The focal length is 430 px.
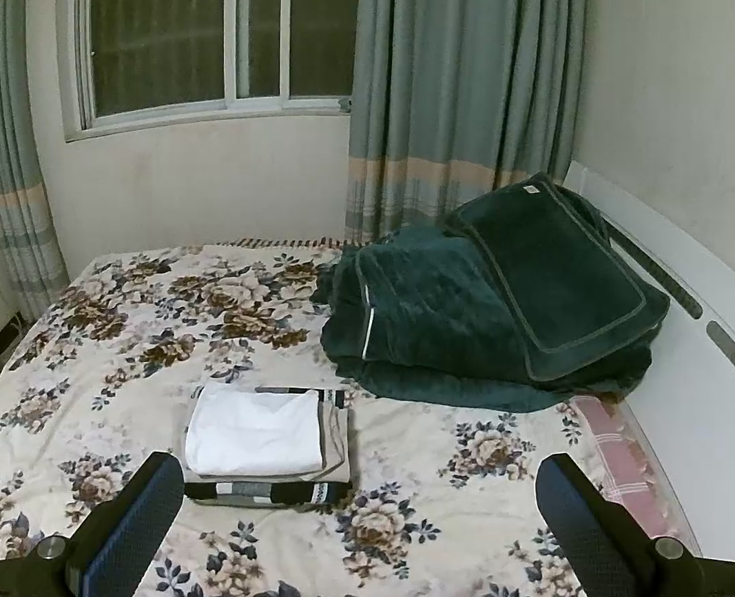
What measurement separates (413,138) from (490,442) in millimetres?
1021

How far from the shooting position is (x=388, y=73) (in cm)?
122.3

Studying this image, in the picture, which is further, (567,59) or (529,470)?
(567,59)

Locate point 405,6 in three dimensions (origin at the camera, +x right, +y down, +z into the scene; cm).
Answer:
(12.5, -91.7, 109.5)

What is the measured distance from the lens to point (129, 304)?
3.453 feet

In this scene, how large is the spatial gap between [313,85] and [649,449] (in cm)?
151.3

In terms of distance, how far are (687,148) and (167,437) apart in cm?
126.2

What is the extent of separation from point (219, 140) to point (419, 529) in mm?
1378

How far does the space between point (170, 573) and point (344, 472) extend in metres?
0.313

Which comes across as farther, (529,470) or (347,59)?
(347,59)

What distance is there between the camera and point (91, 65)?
1.289 m

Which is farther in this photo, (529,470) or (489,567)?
(529,470)

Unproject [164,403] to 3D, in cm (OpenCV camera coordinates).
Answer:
(-40.8, 20.8, 76.7)

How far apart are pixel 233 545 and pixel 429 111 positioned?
1.312 meters

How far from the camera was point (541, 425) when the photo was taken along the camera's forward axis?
78.9 cm

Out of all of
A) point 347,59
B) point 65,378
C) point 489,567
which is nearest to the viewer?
point 489,567

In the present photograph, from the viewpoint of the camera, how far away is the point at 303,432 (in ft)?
1.862

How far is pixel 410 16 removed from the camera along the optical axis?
1129 millimetres

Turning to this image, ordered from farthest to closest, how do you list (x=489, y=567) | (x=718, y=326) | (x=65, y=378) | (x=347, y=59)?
1. (x=347, y=59)
2. (x=65, y=378)
3. (x=718, y=326)
4. (x=489, y=567)

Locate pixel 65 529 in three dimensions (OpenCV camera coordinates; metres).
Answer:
(-0.504, 0.374, 0.492)

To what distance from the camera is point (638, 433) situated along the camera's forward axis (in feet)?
2.539

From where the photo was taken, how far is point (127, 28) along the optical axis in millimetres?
1249

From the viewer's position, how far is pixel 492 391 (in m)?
0.822
